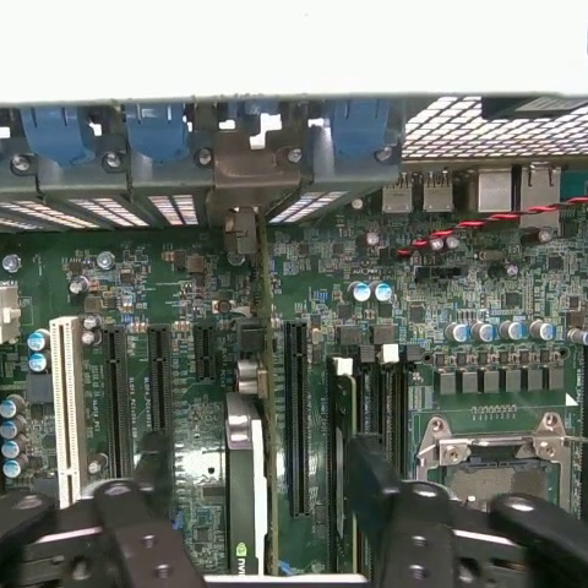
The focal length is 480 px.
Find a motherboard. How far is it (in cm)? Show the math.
Location: (445, 348)
Edges: (1, 408), (587, 365)
Size in pixels = √((587 - 1)² + (408 - 365)²) = 588 px
Actual size ≈ 27.3 cm
Depth = focal length · actual size / size in pixels = 480 · 27.3 / 588 = 22.3 cm
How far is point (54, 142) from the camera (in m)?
0.10
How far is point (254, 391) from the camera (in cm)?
16.6
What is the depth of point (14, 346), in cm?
21.7
